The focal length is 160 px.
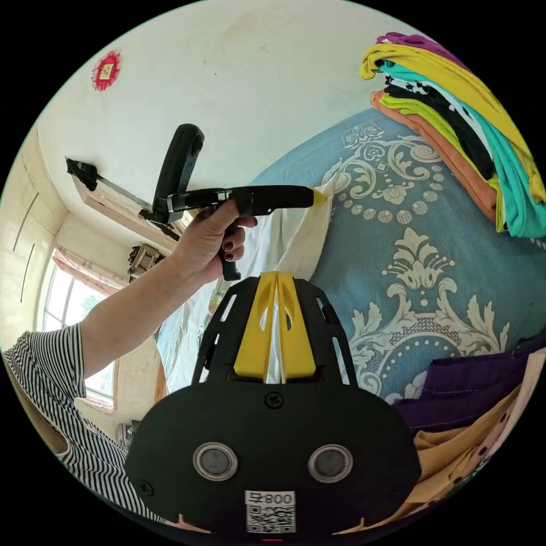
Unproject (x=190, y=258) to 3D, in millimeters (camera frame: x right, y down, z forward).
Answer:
(-97, -23, 168)

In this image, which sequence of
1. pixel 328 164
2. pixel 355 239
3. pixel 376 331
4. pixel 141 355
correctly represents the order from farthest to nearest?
pixel 141 355, pixel 328 164, pixel 355 239, pixel 376 331

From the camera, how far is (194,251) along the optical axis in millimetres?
164

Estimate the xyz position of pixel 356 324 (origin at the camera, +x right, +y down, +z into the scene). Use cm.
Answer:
(8.1, 4.6, 14.4)

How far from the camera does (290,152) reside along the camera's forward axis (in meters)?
0.467

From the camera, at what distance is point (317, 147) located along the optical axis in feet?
1.153

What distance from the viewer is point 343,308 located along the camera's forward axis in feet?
0.530

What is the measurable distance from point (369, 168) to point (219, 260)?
28.1cm

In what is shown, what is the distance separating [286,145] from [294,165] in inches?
7.57

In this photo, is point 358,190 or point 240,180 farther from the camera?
point 240,180

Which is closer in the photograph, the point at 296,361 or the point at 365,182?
the point at 296,361

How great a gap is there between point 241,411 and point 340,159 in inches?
15.58

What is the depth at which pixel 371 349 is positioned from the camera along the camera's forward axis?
12.3cm

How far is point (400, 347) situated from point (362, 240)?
12.7 cm

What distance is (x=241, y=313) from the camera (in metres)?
0.083

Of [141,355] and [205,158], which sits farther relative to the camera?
[141,355]

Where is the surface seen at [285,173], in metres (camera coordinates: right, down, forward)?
(0.031, -0.312, 0.417)

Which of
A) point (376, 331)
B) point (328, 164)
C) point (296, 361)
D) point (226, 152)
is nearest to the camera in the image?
point (296, 361)

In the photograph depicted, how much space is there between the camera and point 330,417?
3.9 cm

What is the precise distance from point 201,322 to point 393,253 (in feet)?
1.574

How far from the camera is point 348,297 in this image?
0.162 meters

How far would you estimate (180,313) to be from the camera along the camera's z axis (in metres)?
0.718

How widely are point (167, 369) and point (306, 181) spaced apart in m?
0.873
